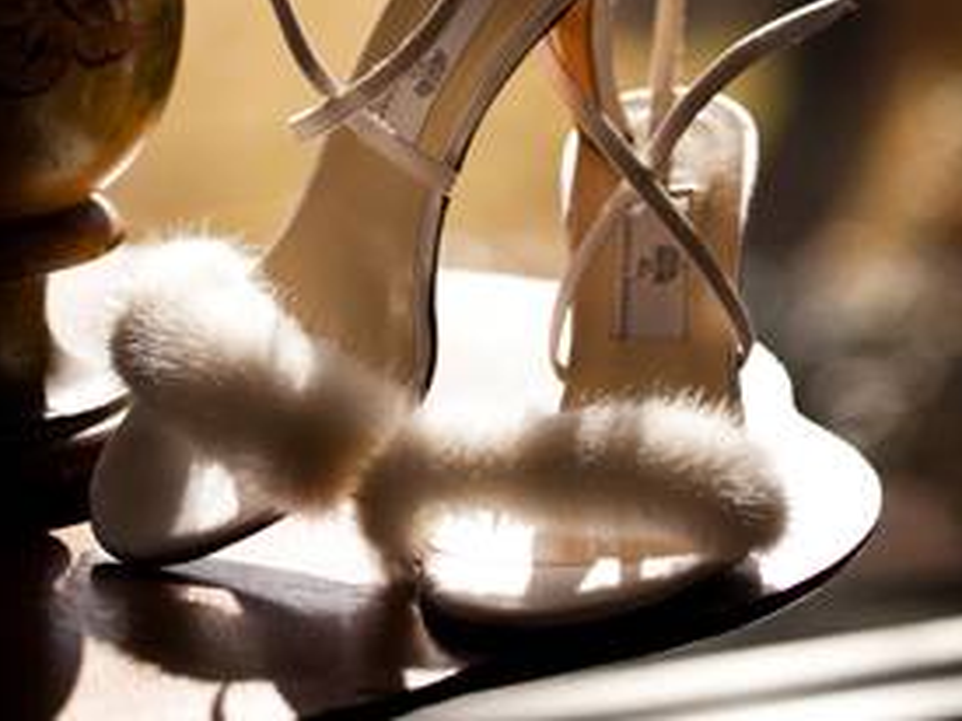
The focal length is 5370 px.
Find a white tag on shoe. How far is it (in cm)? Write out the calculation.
Pixel: (652, 278)
Edges: (648, 341), (673, 190)
Size in the image = √((673 - 648)² + (341 - 190)²) = 153 px
Real size ≈ 3.5 cm
Distance from the camera = focal length × real size / size in the image = 5370 × 3.5 / 153 = 122.8 cm
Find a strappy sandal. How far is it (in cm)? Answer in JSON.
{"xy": [372, 180], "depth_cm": 123.4}
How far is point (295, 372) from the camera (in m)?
1.171
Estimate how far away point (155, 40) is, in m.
1.206
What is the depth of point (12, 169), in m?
1.184
